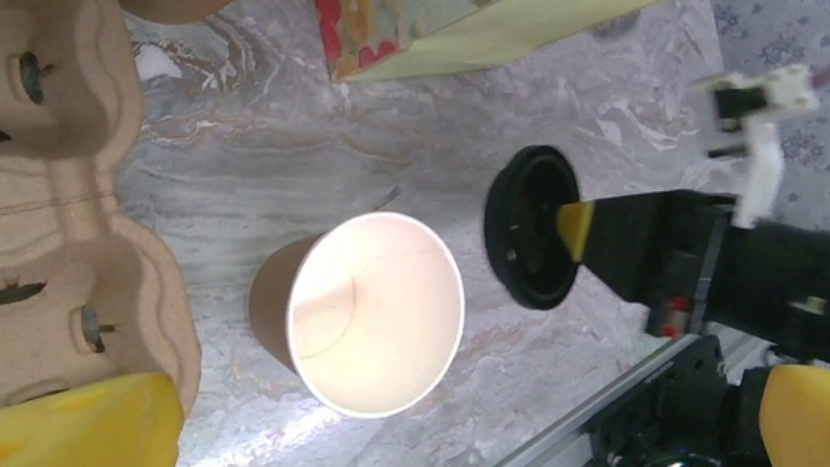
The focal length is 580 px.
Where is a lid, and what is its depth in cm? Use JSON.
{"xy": [529, 230], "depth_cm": 31.5}
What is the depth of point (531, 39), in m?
0.325
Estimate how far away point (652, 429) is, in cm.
49.1
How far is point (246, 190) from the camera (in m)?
0.311
